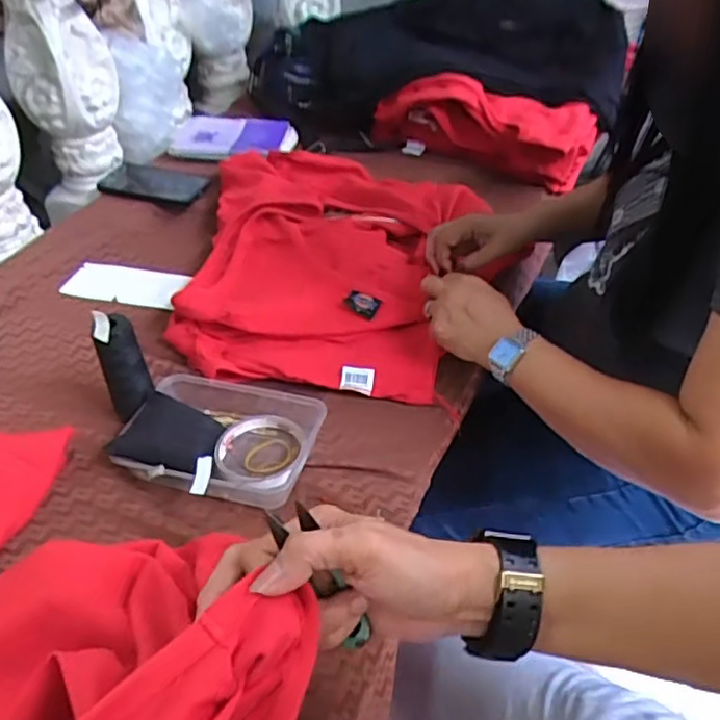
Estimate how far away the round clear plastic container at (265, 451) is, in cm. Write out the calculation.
Edge pixels: (214, 451), (302, 451)
True size ≈ 8.1 cm
Size in the image = 302 − 214 = 88 px
Focal length ≈ 650 px
Depth = focal length × true size ÷ size in the image = 650 × 8.1 ÷ 88 = 59.8 cm
